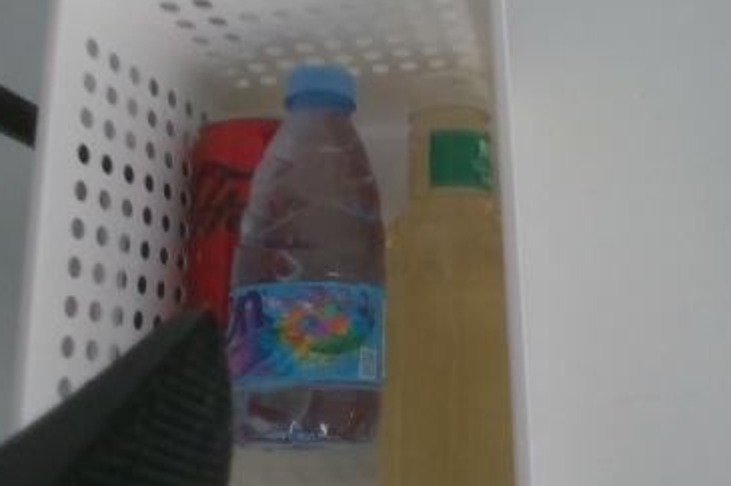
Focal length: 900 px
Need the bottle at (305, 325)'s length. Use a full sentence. The longest visible dimension of the bottle at (305, 325) is 6.2 inches.
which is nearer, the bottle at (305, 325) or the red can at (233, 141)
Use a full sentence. When the bottle at (305, 325) and the red can at (233, 141) are compared by distance to the camera, the closer is the bottle.
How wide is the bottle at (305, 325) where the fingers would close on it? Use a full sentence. The bottle at (305, 325) is roughly 2.3 inches across.
